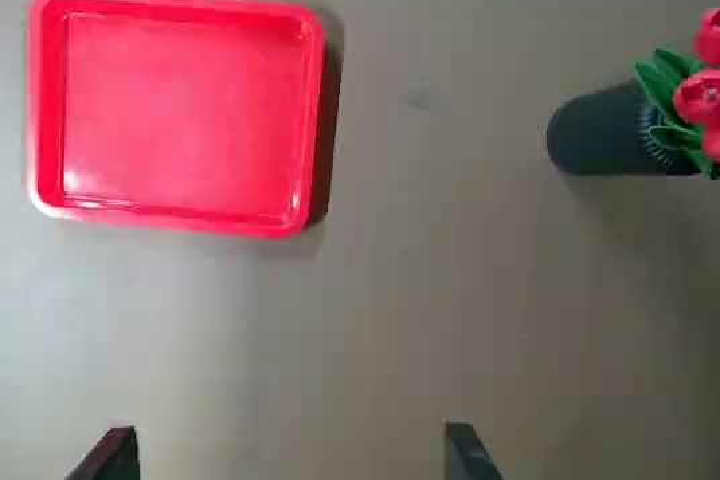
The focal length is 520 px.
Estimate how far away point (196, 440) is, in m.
0.678
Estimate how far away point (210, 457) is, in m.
0.682
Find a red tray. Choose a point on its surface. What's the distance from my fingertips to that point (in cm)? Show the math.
Where the fingertips would meet: pixel (295, 429), depth ≈ 15.6 cm
Red tray: pixel (175, 102), depth ≈ 62.0 cm
Ahead = object depth - fingertip depth = 62.0 - 15.6 = 46.4 cm
Right of the fingertips ≈ -16.9 cm
Down from the fingertips ≈ -22.7 cm
Straight-line distance = √(ahead² + right² + down²) = √(46.4² + (-16.9)² + (-22.7)²) = 54.3 cm
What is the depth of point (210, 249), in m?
0.645
